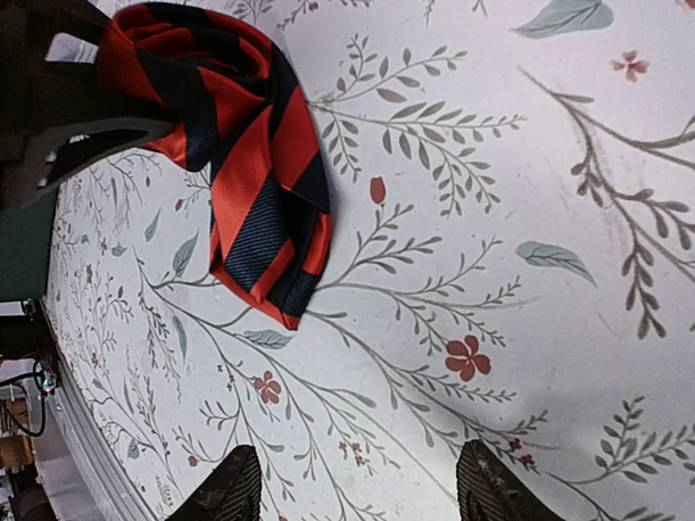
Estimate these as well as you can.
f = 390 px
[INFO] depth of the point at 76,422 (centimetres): 34.1
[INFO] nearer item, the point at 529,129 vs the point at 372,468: point at 529,129
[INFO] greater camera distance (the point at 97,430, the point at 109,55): point at 97,430
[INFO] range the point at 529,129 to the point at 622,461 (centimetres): 10.1
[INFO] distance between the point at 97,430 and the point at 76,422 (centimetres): 8.2
